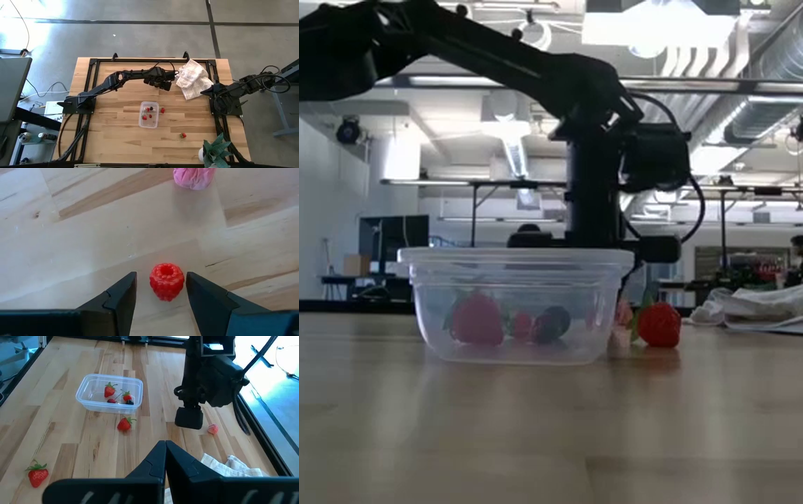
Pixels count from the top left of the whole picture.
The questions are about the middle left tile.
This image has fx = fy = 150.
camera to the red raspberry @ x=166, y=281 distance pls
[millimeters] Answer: The red raspberry @ x=166, y=281 lies at roughly 100 millimeters from the camera.
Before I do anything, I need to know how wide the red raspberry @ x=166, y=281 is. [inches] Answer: To grasp the red raspberry @ x=166, y=281, the gripper must open about 0.9 inches.
